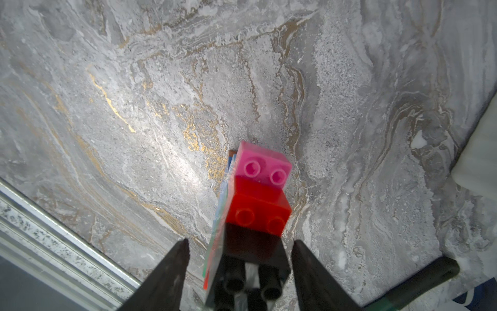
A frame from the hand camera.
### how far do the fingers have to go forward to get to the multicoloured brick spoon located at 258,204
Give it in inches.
Approximately 0.6 in.

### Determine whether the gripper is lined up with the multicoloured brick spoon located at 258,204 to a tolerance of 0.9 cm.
nope

